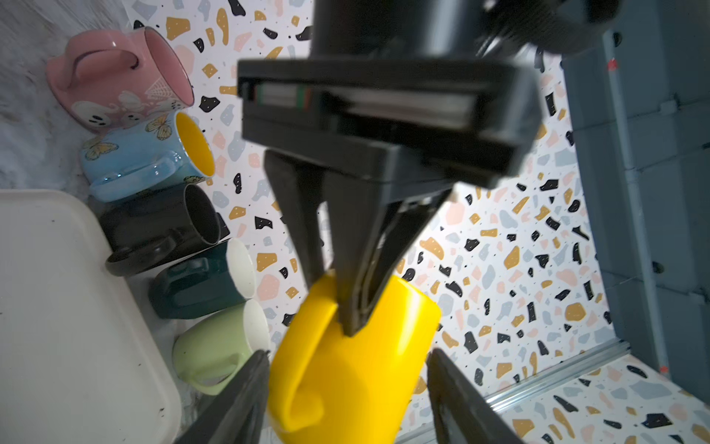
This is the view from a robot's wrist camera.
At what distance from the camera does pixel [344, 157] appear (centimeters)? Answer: 6.9 centimeters, roughly.
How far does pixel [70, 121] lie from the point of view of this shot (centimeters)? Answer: It's roughly 29.1 centimeters from the lens.
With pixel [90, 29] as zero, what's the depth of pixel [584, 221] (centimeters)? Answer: 33.9 centimeters farther.
